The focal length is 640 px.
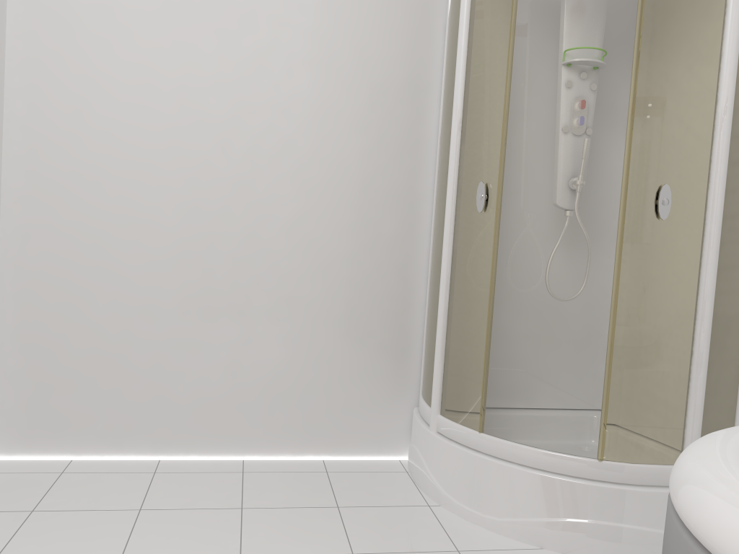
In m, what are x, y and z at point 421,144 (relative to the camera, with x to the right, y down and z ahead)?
(0.22, -0.56, 2.71)

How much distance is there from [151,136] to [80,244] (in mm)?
505

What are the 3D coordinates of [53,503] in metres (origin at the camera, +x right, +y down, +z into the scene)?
(-1.06, 0.76, 2.14)

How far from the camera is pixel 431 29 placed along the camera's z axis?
2682 millimetres

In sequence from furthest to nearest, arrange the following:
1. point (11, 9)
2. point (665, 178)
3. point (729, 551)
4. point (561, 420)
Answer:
1. point (561, 420)
2. point (11, 9)
3. point (665, 178)
4. point (729, 551)

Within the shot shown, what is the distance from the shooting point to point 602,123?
2826mm

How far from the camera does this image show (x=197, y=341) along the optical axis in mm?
2598

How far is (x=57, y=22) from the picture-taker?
2.42 meters

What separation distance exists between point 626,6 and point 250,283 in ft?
6.65

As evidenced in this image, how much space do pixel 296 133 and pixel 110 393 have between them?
1.28 metres

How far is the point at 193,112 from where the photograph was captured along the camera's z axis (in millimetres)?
2531

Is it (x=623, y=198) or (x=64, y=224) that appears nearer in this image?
(x=623, y=198)

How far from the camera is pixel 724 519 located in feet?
2.67

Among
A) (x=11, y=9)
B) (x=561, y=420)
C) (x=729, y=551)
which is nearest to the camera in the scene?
(x=729, y=551)

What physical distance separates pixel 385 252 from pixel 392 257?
0.13 feet

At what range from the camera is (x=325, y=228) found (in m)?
2.66

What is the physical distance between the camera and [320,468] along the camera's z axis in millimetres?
2620

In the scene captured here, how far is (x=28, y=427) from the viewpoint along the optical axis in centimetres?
250

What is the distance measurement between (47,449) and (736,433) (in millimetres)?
2403

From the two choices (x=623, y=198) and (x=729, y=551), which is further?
(x=623, y=198)

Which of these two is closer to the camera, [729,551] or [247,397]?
[729,551]

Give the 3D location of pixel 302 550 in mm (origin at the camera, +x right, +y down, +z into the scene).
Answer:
(-202, 826, 1935)

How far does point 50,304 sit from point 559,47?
2.27m
